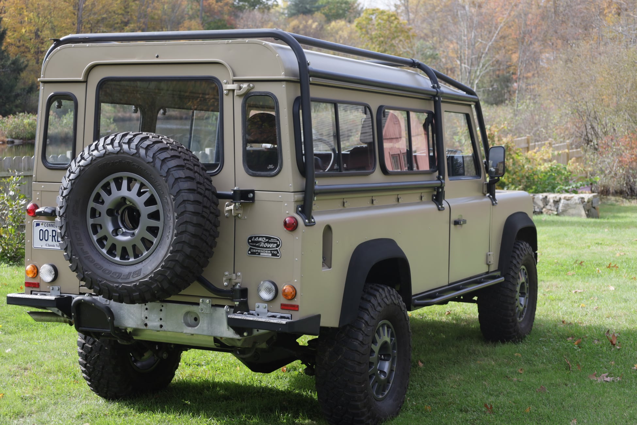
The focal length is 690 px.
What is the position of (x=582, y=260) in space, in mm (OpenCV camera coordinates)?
(4240, 774, 11023)

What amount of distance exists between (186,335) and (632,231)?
12.1 m

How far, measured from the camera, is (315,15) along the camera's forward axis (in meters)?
62.5

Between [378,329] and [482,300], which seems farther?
[482,300]

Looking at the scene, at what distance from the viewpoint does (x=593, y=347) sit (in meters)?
6.57

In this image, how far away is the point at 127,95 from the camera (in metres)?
4.56

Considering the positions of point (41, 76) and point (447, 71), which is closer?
point (41, 76)

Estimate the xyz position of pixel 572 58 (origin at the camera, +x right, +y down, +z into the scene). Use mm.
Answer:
(9634, -5830, 26047)

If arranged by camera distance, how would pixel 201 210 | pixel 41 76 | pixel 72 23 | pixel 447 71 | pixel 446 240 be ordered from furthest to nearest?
pixel 447 71 > pixel 72 23 > pixel 446 240 > pixel 41 76 > pixel 201 210

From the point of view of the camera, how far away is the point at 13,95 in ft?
84.3

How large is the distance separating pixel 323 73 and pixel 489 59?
38871 mm

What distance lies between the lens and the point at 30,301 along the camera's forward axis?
14.8ft

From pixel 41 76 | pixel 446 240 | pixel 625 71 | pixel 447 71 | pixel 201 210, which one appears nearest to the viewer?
pixel 201 210

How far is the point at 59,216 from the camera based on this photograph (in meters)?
4.05

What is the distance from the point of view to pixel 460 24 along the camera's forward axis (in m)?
37.1

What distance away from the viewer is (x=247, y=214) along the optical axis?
163 inches

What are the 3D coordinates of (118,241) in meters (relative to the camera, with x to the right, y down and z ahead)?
(-1.16, 0.17, 3.99)

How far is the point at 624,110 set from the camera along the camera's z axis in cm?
2012

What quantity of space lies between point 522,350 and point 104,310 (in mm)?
4099

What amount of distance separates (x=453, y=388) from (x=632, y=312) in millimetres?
3569

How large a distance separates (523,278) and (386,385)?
2.84 metres

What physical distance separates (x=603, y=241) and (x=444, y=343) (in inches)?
280

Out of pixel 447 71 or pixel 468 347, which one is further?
pixel 447 71
